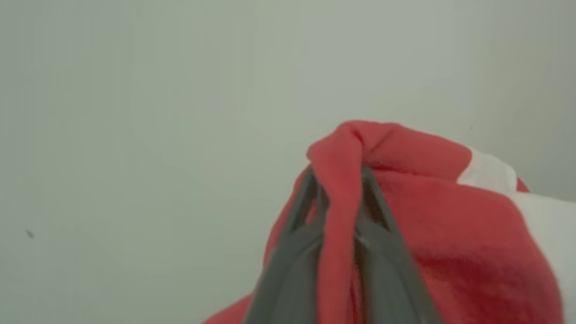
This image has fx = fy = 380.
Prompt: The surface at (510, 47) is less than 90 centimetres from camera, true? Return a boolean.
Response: True

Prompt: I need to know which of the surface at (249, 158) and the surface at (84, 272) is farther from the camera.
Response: The surface at (249, 158)

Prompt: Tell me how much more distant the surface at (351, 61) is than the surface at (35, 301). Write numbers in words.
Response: Eleven centimetres

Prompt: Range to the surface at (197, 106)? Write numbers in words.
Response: Thirty-nine centimetres

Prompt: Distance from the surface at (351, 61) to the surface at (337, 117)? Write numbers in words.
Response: Seven centimetres

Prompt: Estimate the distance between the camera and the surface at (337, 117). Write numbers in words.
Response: Forty-seven centimetres

